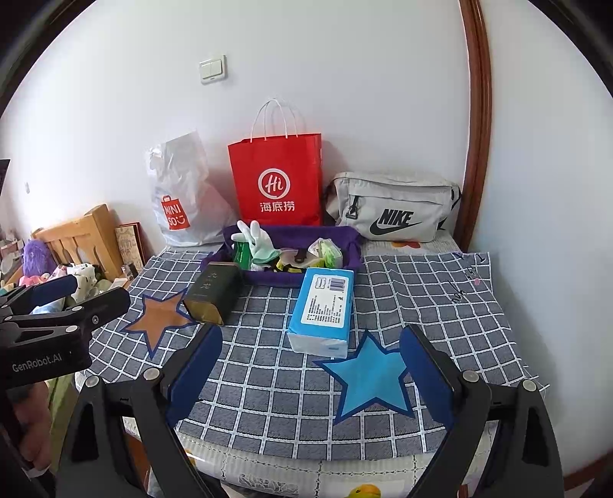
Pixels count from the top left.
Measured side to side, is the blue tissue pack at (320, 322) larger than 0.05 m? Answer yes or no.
yes
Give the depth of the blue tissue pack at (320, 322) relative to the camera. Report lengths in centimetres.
35
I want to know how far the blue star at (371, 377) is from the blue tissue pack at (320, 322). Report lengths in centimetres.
12
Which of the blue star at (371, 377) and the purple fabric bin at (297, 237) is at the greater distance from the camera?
purple fabric bin
